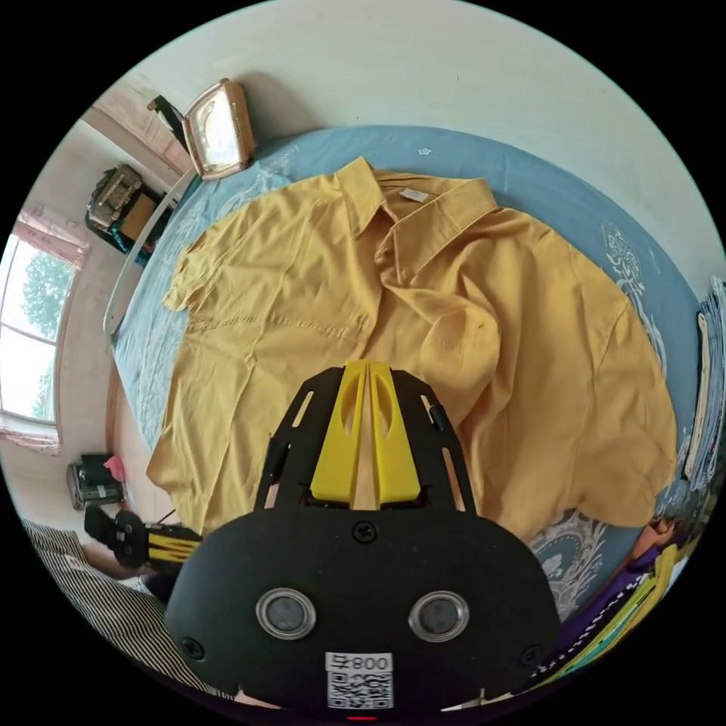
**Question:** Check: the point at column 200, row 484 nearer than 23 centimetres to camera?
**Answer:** no

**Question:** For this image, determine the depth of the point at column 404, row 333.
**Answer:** 25.5 centimetres

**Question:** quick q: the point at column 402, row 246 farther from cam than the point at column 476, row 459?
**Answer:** yes

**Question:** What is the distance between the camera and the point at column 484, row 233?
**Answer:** 22.6 centimetres

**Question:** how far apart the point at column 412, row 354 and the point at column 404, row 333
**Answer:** 2.8 centimetres

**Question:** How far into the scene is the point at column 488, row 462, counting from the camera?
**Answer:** 20.1 centimetres

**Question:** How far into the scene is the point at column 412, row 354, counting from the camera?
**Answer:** 24.8 centimetres

